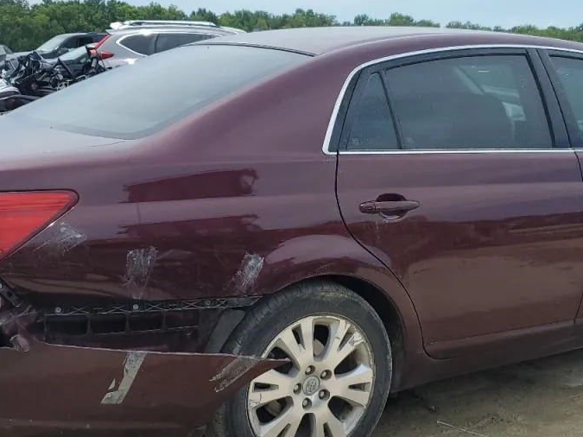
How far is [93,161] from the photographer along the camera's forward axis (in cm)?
274

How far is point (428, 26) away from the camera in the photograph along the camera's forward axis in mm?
4160

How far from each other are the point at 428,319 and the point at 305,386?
0.57m

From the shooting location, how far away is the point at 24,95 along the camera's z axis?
10.6m

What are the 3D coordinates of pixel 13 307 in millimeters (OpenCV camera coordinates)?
(-798, 256, 2592)

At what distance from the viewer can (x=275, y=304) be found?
2.94 m

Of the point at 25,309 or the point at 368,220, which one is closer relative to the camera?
the point at 25,309

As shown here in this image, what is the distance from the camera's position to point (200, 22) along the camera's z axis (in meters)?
16.9

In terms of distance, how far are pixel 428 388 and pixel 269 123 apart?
1.70 m

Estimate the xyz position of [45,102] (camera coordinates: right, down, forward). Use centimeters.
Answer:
(-104, -49, 382)

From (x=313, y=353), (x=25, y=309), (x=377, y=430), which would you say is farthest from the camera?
(x=377, y=430)

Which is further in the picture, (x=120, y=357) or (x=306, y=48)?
(x=306, y=48)

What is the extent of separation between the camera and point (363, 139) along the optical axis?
3.22 m

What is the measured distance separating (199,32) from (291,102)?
41.5ft

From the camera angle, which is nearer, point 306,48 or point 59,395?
point 59,395

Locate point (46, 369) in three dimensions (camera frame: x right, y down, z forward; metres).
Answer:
(-0.71, 0.44, 2.62)

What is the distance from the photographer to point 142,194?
8.96 ft

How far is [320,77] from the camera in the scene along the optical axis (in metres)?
3.21

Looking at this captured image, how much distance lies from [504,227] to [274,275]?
1046 millimetres

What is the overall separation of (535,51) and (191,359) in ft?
6.78

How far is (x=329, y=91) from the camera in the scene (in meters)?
3.20

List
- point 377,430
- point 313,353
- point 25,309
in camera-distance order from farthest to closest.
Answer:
point 377,430
point 313,353
point 25,309

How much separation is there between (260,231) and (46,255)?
2.22 feet
